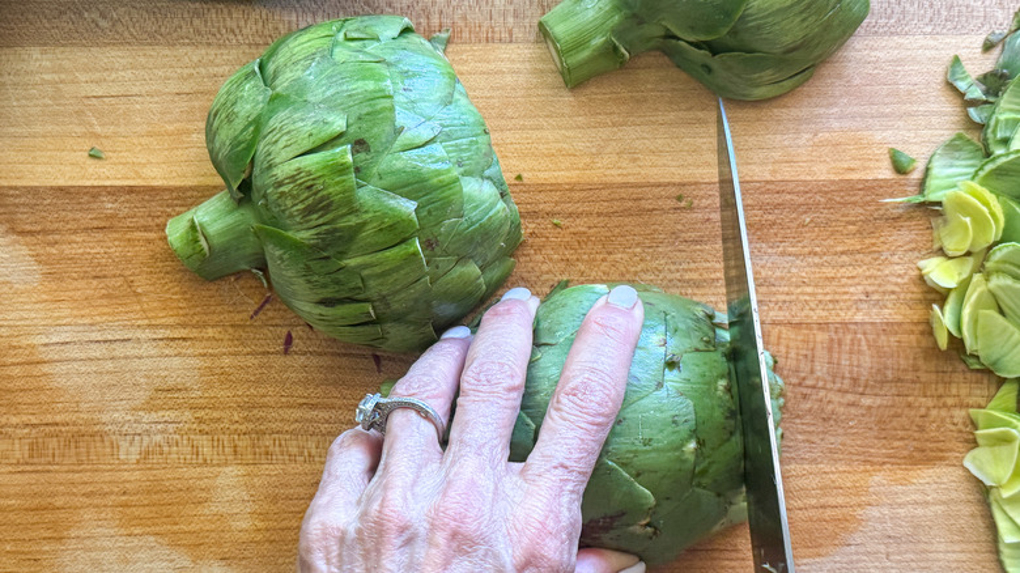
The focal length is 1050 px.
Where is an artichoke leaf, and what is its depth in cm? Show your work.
Position in the image: (740, 71)
Edges: (666, 54), (807, 80)
Size in the image = sqrt((807 - 666)^2 + (80 - 54)^2) = 143 px
Physical size: about 4.8 cm
Depth = focal length * physical size / size in the image = 1050 * 4.8 / 143 = 35.2 cm
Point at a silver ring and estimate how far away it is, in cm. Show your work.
Position in the image: (387, 406)
Edges: (357, 410), (442, 420)
Size in the image = sqrt((442 - 357)^2 + (420 - 410)^2) = 86 px
Physical size: about 2.4 cm
Depth = focal length * physical size / size in the image = 1050 * 2.4 / 86 = 29.3 cm
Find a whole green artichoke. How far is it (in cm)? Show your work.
Position in the image: (355, 183)
Edges: (247, 66), (467, 312)
Size in the image = sqrt((467 - 247)^2 + (312 - 66)^2) = 330 px
Physical size: about 9.6 cm
Depth = focal length * physical size / size in the image = 1050 * 9.6 / 330 = 30.5 cm
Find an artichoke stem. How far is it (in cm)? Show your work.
Position in the image: (217, 237)
Edges: (166, 234), (260, 242)
Size in the image = sqrt((260 - 166)^2 + (242 - 234)^2) = 94 px
Physical size: about 3.0 cm
Depth = focal length * physical size / size in the image = 1050 * 3.0 / 94 = 33.5 cm
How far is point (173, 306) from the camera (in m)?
0.352
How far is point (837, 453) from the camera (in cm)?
34.6
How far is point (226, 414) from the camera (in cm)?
34.9
